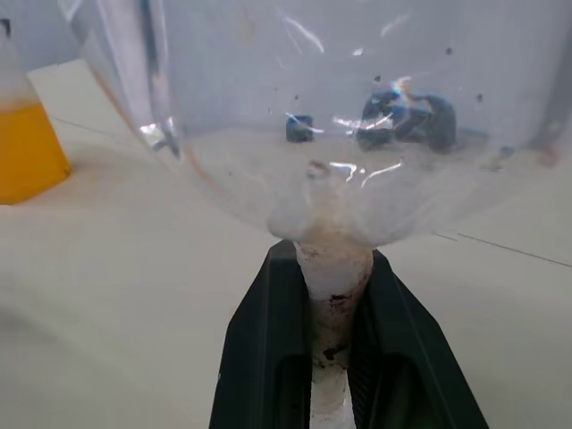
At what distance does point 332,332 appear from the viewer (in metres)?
0.070

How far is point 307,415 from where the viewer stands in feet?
0.198

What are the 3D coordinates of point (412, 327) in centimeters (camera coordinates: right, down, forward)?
(2.3, 2.0, 6.1)

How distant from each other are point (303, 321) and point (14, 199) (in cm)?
31.0

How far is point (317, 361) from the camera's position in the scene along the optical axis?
2.90 inches

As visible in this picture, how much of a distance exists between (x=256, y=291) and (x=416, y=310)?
0.029 m

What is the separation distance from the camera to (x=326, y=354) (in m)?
0.073

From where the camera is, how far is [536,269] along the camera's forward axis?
179mm

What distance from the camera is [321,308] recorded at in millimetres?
68

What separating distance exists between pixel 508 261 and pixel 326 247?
16.3 cm

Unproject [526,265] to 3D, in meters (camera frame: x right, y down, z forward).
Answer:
(0.127, 0.026, 0.182)

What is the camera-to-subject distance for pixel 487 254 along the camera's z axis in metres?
0.186

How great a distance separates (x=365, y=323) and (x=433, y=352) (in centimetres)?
1.2

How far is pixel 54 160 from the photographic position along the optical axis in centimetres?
28.9

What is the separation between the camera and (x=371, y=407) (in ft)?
0.211

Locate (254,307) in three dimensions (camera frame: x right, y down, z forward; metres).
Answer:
(-0.005, 0.017, 0.063)

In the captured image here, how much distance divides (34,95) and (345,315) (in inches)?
12.25
